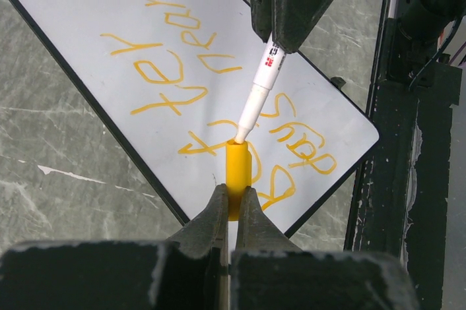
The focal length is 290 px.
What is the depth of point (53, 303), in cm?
3.0
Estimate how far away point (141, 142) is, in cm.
21.8
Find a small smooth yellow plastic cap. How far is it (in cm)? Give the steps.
Position in the image: (239, 157)
Edges: (226, 180), (251, 180)
Apparent size = 251 − 226 = 25 px
Real size ≈ 1.2 cm
Depth = focal length × real size ÷ apparent size = 290 × 1.2 ÷ 25 = 13.9 cm
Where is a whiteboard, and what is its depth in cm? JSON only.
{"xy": [162, 57], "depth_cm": 28.2}
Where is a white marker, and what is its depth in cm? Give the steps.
Position in the image: (274, 54)
Edges: (241, 142), (277, 45)
Apparent size = √((277 − 241)² + (142 − 45)²) = 103 px
Real size ≈ 4.7 cm
Depth = focal length × real size ÷ apparent size = 290 × 4.7 ÷ 103 = 13.2 cm
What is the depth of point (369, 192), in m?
0.387
